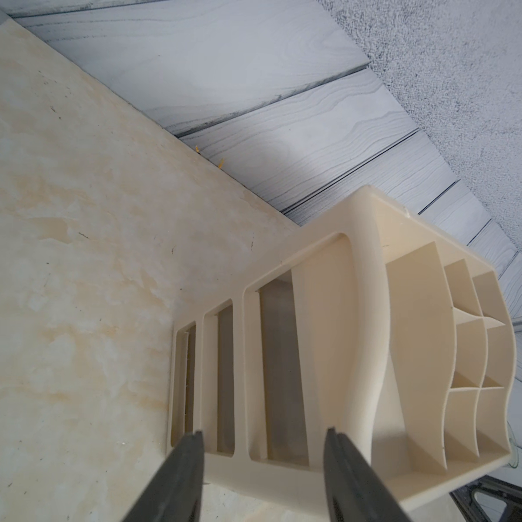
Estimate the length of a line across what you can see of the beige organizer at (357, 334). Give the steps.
True size ≈ 32.3 cm
Edge pixels: (173, 341), (514, 360)
Apparent size = √((514 − 173)² + (360 − 341)²) = 342 px
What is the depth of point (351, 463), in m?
0.077
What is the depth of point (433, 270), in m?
0.209
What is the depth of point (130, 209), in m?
0.384
